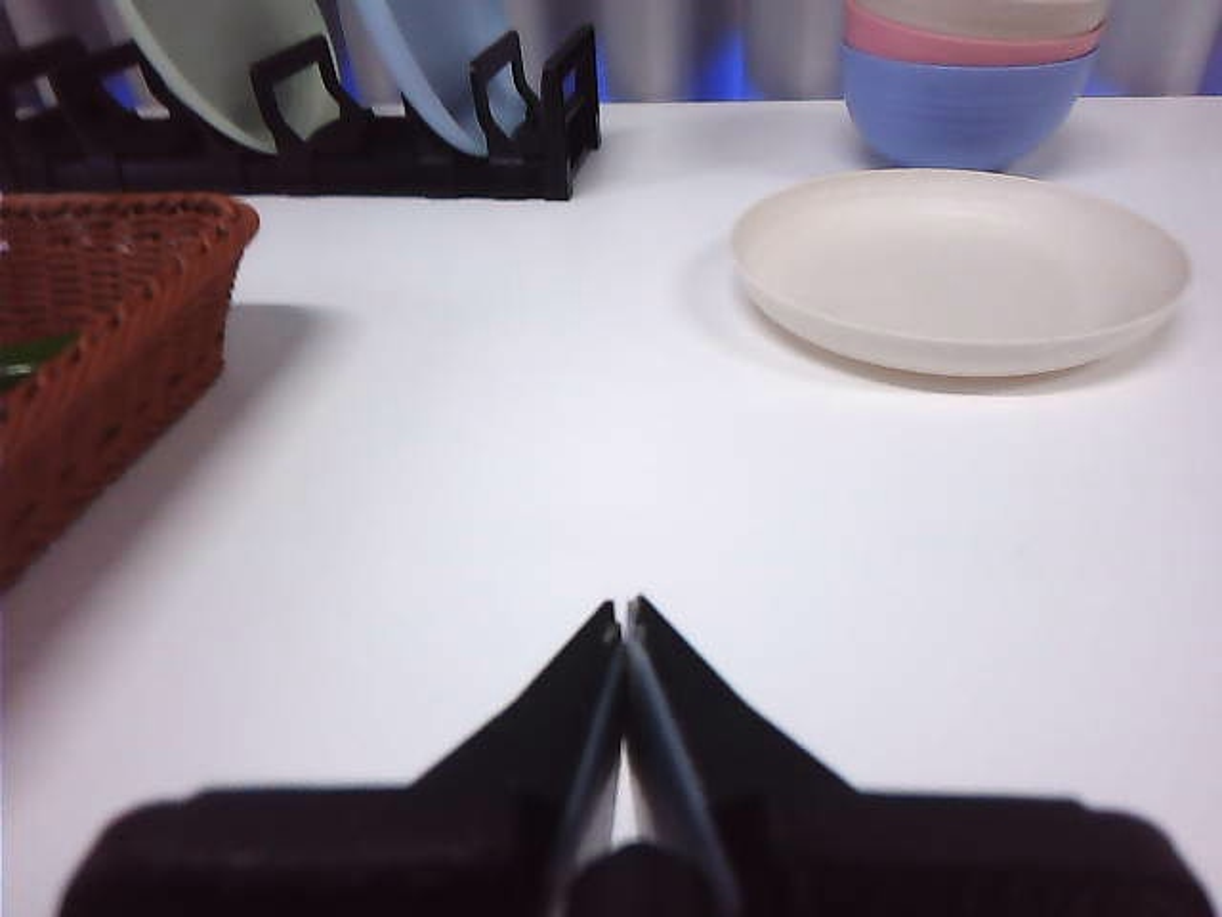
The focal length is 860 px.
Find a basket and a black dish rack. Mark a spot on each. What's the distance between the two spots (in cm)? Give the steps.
Basket: at (96, 419), depth ≈ 29.8 cm
Black dish rack: at (79, 144), depth ≈ 60.9 cm
Offset across the image ≈ 29.1 cm
Depth offset = 60.9 - 29.8 = 31.1 cm
Distance = √(offset across the image² + depth offset²) = √(29.1² + 31.1²) = 42.6 cm
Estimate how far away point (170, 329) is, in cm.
32.1
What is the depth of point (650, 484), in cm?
31.3
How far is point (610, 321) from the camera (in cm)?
41.7
